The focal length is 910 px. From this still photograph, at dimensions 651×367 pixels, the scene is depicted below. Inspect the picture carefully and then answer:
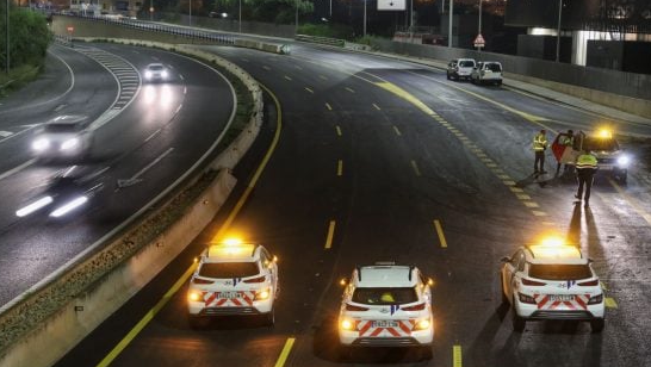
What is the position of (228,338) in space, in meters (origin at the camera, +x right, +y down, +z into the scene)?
(-1.94, 3.11, 18.21)

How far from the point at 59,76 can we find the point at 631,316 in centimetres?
6537

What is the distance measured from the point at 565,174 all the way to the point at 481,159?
4.29m

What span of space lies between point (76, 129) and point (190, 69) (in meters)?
34.4

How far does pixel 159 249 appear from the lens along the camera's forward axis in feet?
77.5

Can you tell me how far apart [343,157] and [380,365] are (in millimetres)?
23456

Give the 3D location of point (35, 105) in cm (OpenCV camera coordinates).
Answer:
(-1870, -503, 5856)

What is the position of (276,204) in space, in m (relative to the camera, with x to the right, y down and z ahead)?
(-1.70, 0.72, 31.39)

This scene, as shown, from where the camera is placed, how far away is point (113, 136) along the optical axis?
45291 mm

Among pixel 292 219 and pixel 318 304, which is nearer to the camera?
pixel 318 304

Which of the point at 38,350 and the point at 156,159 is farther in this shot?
the point at 156,159

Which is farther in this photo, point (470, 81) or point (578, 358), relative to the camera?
point (470, 81)

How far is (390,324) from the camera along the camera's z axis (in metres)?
16.4

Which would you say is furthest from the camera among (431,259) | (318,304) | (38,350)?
(431,259)

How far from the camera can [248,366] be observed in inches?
650

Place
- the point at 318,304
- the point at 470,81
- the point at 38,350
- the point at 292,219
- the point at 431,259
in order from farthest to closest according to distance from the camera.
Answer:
1. the point at 470,81
2. the point at 292,219
3. the point at 431,259
4. the point at 318,304
5. the point at 38,350

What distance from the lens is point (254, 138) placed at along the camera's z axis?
4441cm

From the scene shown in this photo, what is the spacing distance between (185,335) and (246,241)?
7.88 meters

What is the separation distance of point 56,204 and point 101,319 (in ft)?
39.7

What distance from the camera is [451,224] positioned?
28.0m

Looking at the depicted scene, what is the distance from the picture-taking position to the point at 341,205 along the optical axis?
31.0 meters

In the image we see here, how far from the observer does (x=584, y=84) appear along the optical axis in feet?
199

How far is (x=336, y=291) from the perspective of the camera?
70.3ft
